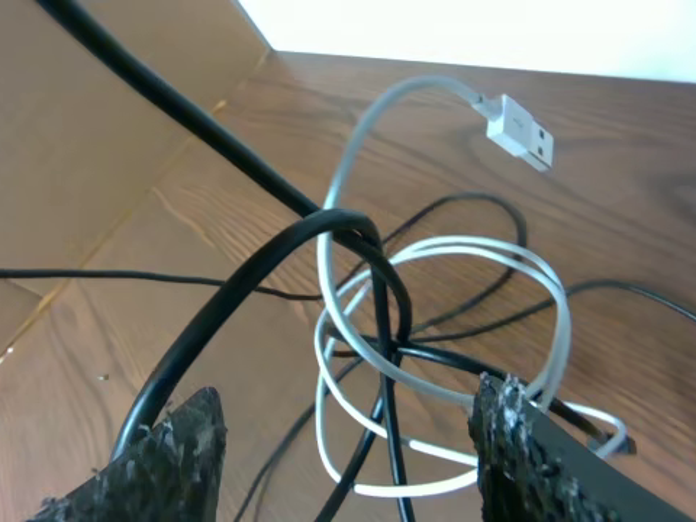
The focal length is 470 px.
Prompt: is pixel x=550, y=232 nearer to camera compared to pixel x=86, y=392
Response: yes

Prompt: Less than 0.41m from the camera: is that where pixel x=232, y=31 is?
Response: no

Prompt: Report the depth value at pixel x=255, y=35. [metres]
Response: The estimated depth of pixel x=255, y=35 from the camera is 0.834m.

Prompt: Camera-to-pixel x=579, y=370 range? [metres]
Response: The distance from the camera to pixel x=579, y=370 is 0.320m.

